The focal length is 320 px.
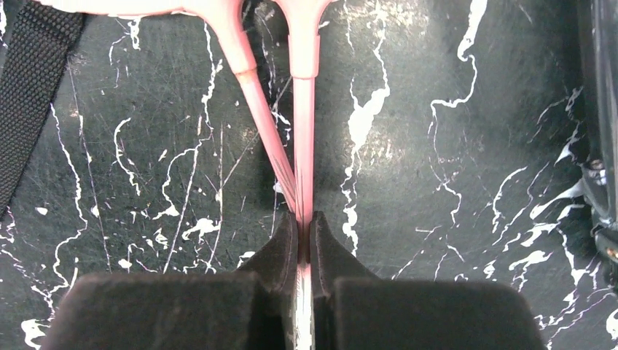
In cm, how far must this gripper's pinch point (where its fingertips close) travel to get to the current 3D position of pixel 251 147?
4.3

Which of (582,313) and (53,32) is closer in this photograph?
(53,32)

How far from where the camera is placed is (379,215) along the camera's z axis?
16.7cm

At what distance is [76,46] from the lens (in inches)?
4.91

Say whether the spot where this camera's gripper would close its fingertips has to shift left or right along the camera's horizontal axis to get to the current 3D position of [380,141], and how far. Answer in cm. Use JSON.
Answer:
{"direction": "right", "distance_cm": 3.5}

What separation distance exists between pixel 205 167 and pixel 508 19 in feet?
0.47

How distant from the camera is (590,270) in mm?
189

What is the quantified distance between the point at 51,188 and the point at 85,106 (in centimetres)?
5.1

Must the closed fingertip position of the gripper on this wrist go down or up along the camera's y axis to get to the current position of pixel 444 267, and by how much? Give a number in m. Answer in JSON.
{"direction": "down", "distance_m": 0.033}

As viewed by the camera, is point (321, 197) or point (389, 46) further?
point (321, 197)

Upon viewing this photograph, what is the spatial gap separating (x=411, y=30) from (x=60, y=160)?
16.8 cm

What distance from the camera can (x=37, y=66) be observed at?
0.412ft

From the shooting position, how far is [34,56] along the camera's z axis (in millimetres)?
124

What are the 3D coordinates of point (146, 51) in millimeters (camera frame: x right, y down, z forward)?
(-66, -51, 127)

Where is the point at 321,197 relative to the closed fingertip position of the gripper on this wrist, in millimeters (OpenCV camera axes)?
(8, -10, 12)

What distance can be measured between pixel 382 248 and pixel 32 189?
183 millimetres

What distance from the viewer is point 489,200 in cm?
16.4

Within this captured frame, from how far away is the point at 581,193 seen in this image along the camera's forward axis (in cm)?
16.3

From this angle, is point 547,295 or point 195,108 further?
point 547,295

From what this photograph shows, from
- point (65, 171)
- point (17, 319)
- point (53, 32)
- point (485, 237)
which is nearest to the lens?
point (53, 32)

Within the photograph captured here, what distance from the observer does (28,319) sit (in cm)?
19.7

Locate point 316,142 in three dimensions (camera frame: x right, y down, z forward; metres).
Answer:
(0.003, -0.017, 0.147)

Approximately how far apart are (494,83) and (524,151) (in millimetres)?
40

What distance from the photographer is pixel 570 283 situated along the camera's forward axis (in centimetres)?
19.4

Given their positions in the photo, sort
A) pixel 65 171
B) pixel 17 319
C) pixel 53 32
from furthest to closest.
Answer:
pixel 17 319, pixel 65 171, pixel 53 32

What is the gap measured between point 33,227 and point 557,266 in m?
0.30

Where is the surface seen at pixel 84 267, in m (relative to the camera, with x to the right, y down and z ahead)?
(-0.129, 0.051, 0.179)
